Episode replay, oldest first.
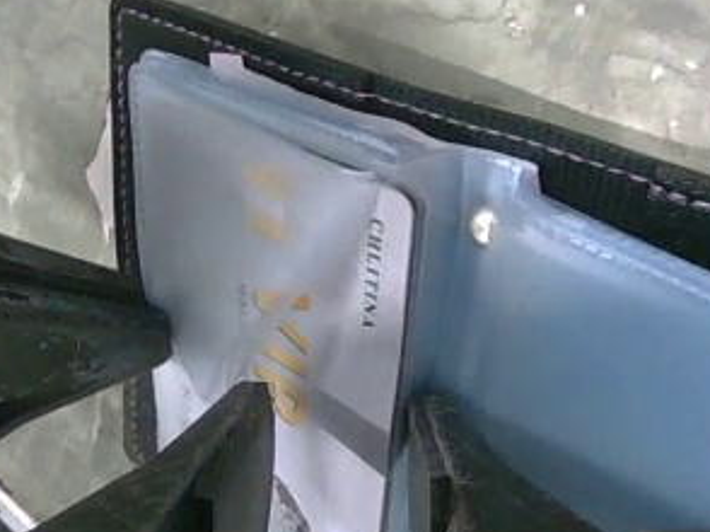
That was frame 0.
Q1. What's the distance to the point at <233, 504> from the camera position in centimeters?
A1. 11.4 cm

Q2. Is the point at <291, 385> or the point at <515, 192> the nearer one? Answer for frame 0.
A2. The point at <515, 192>

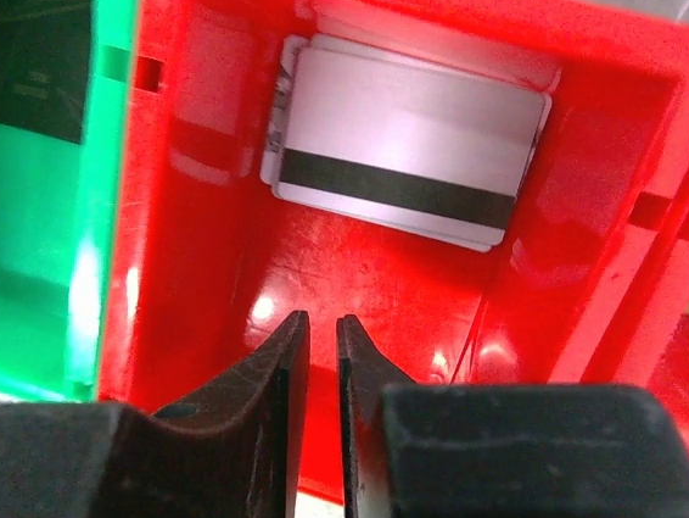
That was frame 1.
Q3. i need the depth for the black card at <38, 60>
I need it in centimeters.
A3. 18.5 cm

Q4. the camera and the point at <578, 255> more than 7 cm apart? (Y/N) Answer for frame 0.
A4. Y

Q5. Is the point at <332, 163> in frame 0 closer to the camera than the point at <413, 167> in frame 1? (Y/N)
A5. Y

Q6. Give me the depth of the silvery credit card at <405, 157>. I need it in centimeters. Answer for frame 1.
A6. 17.4 cm

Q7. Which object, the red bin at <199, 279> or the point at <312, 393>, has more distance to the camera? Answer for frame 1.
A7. The point at <312, 393>

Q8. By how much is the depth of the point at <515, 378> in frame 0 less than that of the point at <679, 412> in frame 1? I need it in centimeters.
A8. 6.1 cm

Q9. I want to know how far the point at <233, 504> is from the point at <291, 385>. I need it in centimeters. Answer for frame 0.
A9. 4.2 cm

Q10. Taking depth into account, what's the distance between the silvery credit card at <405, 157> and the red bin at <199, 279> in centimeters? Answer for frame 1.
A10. 8.4 cm

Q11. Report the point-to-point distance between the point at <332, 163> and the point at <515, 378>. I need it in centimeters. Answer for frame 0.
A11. 3.8 cm

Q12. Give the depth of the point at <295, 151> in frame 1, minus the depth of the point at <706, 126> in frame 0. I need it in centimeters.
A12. 6.6 cm

